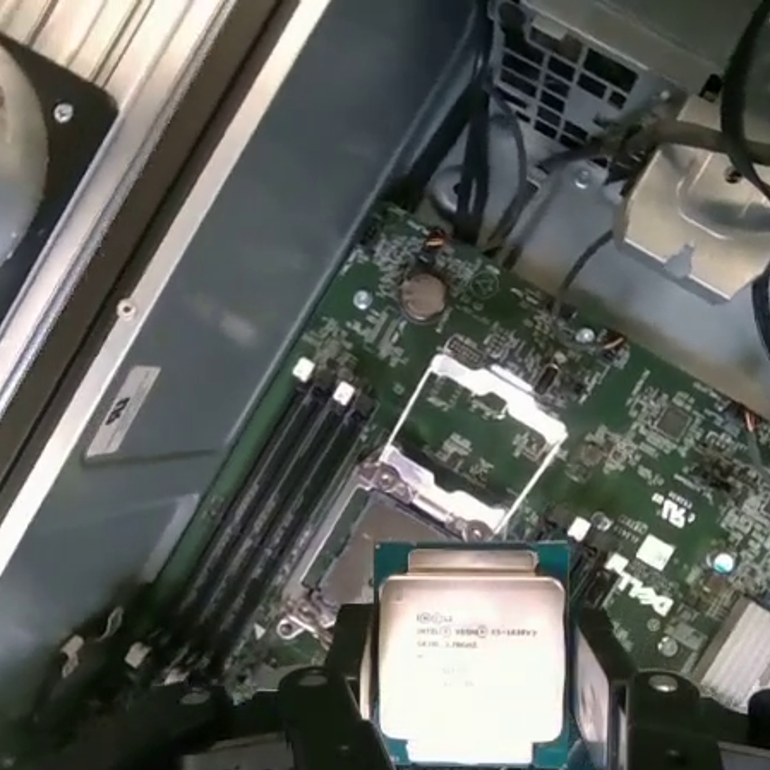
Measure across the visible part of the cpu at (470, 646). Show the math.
Actual span ~ 5.0 cm
Opposite edges: (469, 763), (471, 543)
Apparent span = sqrt((471 - 469)**2 + (763 - 543)**2) = 220 px
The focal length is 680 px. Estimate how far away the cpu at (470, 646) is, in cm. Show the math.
Depth = focal length * actual span / apparent span = 680 * 5.0 / 220 = 15.5 cm
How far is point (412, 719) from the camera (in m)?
0.154
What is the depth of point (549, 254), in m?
0.317
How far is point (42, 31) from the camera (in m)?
0.339
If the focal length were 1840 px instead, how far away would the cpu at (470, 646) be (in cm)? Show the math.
Depth = focal length * actual span / apparent span = 1840 * 5.0 / 220 = 41.8 cm
